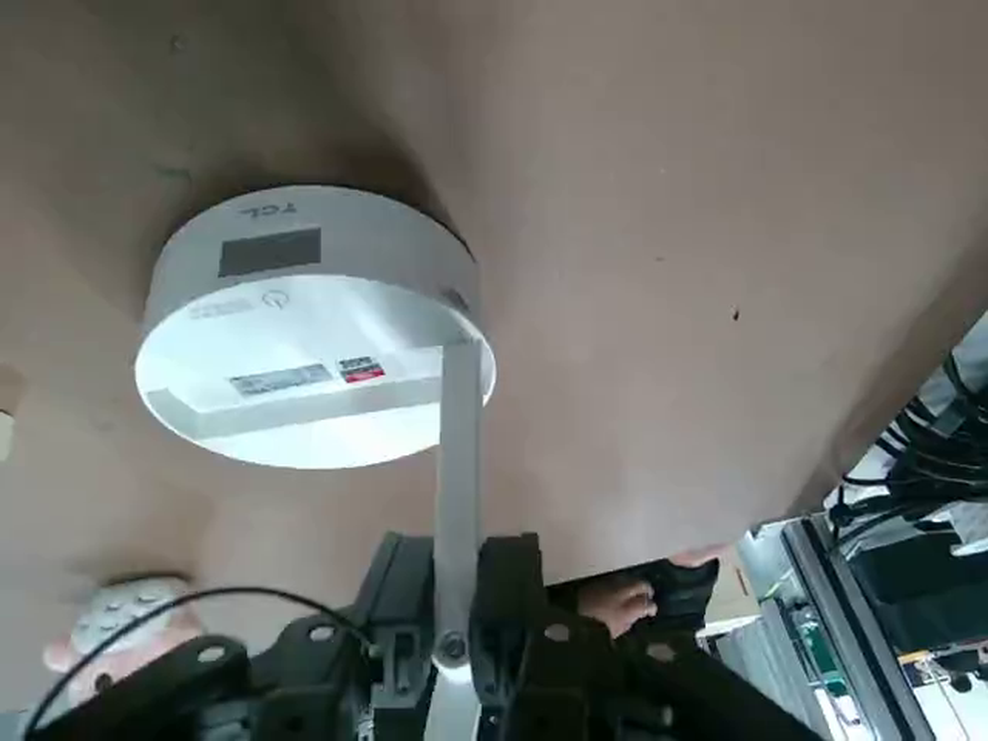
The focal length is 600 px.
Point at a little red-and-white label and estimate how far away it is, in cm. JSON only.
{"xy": [363, 369], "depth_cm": 21.3}
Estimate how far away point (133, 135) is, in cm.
15.4
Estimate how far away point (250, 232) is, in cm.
16.7
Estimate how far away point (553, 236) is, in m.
0.214
